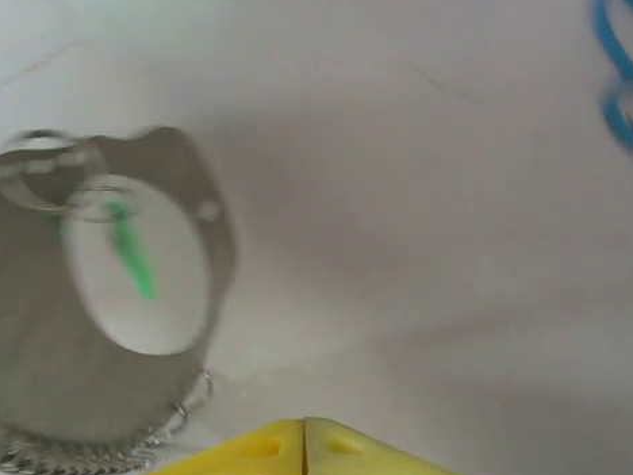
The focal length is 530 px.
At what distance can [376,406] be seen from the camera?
9.92 inches

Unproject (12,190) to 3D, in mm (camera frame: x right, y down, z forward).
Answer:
(-75, -12, 128)

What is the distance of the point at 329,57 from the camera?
0.39 m

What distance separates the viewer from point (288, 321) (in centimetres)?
28.1

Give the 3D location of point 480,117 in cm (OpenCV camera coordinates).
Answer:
(10.5, -7.7, 34.5)

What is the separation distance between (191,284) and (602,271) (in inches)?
8.66

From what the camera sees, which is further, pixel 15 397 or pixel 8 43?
pixel 8 43

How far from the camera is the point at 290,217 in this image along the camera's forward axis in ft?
1.04

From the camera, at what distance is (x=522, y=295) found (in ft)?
0.91

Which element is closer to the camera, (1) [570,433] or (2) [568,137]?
(1) [570,433]

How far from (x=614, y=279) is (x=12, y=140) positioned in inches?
15.65

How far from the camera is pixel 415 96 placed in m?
0.36

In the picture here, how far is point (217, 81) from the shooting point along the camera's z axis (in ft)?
1.28

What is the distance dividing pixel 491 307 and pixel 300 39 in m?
0.25

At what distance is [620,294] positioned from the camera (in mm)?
271

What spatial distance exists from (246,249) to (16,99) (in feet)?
0.80

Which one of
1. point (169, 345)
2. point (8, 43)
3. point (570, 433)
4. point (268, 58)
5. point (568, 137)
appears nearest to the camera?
point (570, 433)
